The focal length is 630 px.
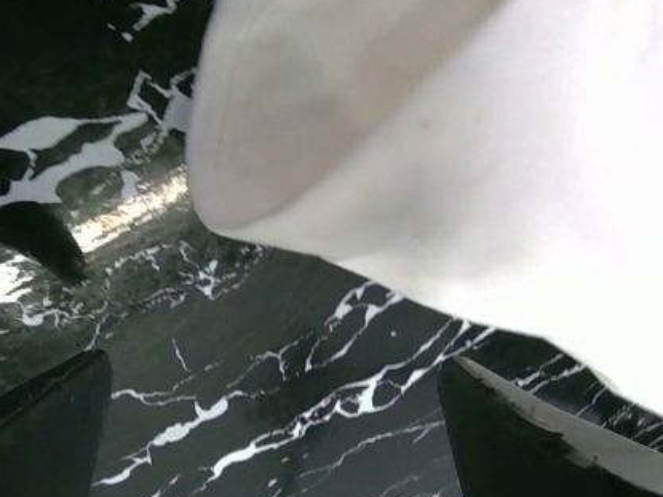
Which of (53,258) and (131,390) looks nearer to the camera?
(53,258)

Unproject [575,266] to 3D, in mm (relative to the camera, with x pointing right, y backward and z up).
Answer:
(82, -218, -6)

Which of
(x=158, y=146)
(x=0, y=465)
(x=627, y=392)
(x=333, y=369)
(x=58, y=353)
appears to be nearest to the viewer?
(x=0, y=465)

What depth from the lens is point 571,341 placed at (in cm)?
25.2

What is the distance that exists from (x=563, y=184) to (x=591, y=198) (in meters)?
0.018

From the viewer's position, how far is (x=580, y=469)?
0.278 ft

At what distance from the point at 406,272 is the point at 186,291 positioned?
0.061 meters

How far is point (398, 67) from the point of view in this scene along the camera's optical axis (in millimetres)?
145

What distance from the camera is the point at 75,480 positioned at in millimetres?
122

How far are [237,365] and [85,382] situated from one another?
0.238ft

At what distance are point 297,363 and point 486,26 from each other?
0.118 metres

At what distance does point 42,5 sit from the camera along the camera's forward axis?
0.370 ft

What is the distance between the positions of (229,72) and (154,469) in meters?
0.144

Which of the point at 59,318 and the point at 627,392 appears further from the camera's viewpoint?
the point at 627,392

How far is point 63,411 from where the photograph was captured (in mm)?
115

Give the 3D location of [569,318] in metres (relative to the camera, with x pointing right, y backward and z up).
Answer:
(0.089, -0.240, -0.027)

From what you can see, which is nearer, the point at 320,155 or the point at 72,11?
the point at 72,11

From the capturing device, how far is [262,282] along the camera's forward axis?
17.9cm

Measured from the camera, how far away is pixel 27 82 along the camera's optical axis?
0.119m

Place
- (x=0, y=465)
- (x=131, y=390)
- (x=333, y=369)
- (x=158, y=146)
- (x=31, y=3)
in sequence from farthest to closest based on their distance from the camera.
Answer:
(x=333, y=369), (x=131, y=390), (x=158, y=146), (x=31, y=3), (x=0, y=465)

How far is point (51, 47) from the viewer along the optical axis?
0.118m

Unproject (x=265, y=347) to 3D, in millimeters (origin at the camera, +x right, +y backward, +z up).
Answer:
(-21, -198, -32)
